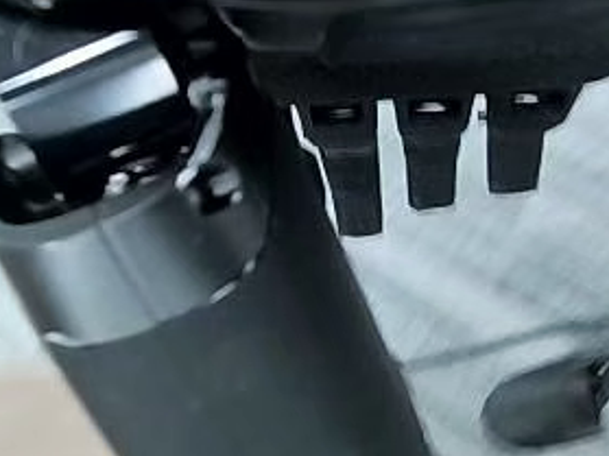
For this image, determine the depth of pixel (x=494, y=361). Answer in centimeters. 56.9 cm
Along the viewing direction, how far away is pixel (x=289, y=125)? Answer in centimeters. 7.1 cm
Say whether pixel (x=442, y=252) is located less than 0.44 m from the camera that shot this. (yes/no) no
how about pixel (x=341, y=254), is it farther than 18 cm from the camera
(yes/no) no
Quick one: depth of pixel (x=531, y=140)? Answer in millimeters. 130 mm
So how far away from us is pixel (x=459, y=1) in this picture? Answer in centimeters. 5.2 cm
